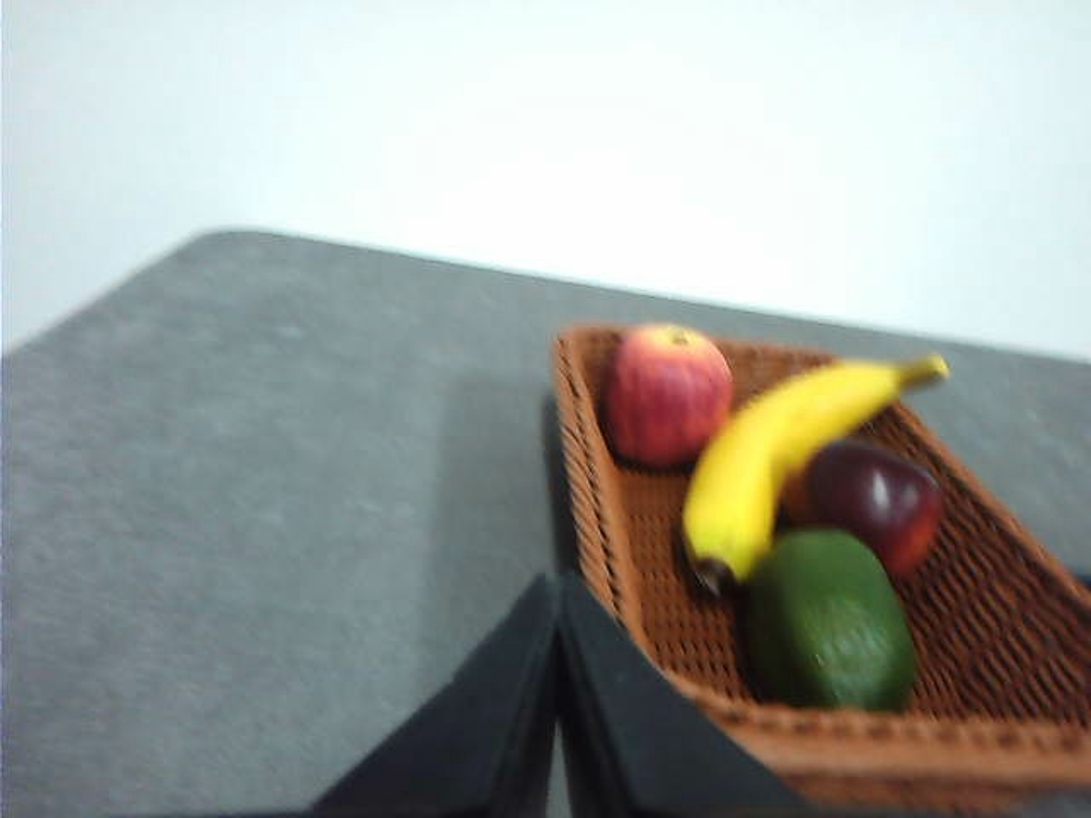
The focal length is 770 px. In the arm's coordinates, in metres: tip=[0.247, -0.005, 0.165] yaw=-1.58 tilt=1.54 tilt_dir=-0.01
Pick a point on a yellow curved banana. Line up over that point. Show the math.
Yellow curved banana: at (785, 454)
Going straight down, the gripper lands: below the picture
Error right in the picture ~ 0.126 m
Error up in the picture ~ 0.250 m
Picture right, in the arm's axes = (cos(yaw), sin(yaw)) = (cos(-1.58), sin(-1.58)) = (-0.009, -1.000)
Picture up, in the arm's axes = (-sin(yaw), cos(yaw)) = (1.000, -0.009)
Move = error right * picture right + error up * picture up = 0.126 * (-0.009, -1.000) + 0.250 * (1.000, -0.009) = (0.249, -0.128) m
Goal = tip + move = (0.247, -0.005) + (0.249, -0.128) = (0.496, -0.133) m
Distance to move = sqrt(0.249**2 + (-0.128)**2) = 0.280 m
Lined up already (within 0.02 m)? 0.280 >= 0.02, so no
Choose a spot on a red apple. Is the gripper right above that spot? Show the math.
Red apple: at (669, 392)
Going straight down, the gripper lands: below the picture
Error right in the picture ~ 0.066 m
Error up in the picture ~ 0.268 m
Picture right, in the arm's axes = (cos(yaw), sin(yaw)) = (cos(-1.58), sin(-1.58)) = (-0.009, -1.000)
Picture up, in the arm's axes = (-sin(yaw), cos(yaw)) = (1.000, -0.009)
Move = error right * picture right + error up * picture up = 0.066 * (-0.009, -1.000) + 0.268 * (1.000, -0.009) = (0.267, -0.068) m
Goal = tip + move = (0.247, -0.005) + (0.267, -0.068) = (0.514, -0.073) m
Distance to move = sqrt(0.267**2 + (-0.068)**2) = 0.276 m
Lined up (within 0.02 m)? 0.276 >= 0.02, so no
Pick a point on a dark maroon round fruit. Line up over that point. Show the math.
Dark maroon round fruit: at (875, 501)
Going straight down, the gripper lands: below the picture
Error right in the picture ~ 0.147 m
Error up in the picture ~ 0.192 m
Picture right, in the arm's axes = (cos(yaw), sin(yaw)) = (cos(-1.58), sin(-1.58)) = (-0.009, -1.000)
Picture up, in the arm's axes = (-sin(yaw), cos(yaw)) = (1.000, -0.009)
Move = error right * picture right + error up * picture up = 0.147 * (-0.009, -1.000) + 0.192 * (1.000, -0.009) = (0.191, -0.149) m
Goal = tip + move = (0.247, -0.005) + (0.191, -0.149) = (0.438, -0.154) m
Distance to move = sqrt(0.191**2 + (-0.149)**2) = 0.242 m
Lined up already (within 0.02 m)? 0.242 >= 0.02, so no
